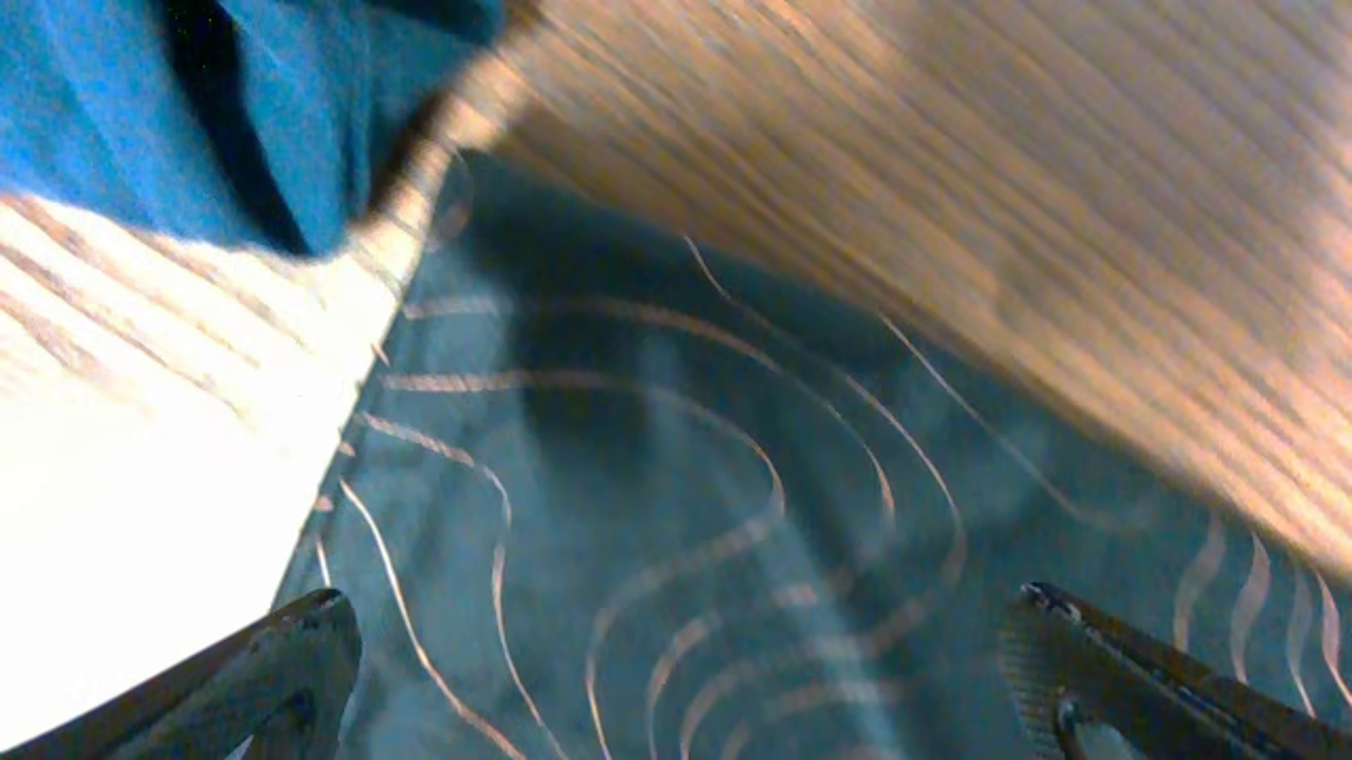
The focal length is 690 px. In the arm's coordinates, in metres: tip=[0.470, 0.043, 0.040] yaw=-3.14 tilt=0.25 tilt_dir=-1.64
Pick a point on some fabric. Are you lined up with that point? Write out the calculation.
Fabric: at (691, 516)
Going straight down, the gripper lands at: (673, 497)
Offset right in the image ≈ 0.004 m
Offset up in the image ≈ -0.005 m
Image right, in the arm's axes = (cos(yaw), sin(yaw)) = (cos(-3.14), sin(-3.14)) = (-1.000, -0.002)
Image up, in the arm's axes = (-sin(yaw), cos(yaw)) = (0.002, -1.000)
Move = offset right · image right + offset up · image up = 0.004 · (-1.000, -0.002) + (-0.005) · (0.002, -1.000) = (-0.004, 0.005) m
New position = tip + move = (0.470, 0.043) + (-0.004, 0.005) = (0.466, 0.048) m
Distance to move = √((-0.004)² + 0.005²) = 0.006 m
Lined up (within 0.02 m)? 0.006 < 0.02, so yes
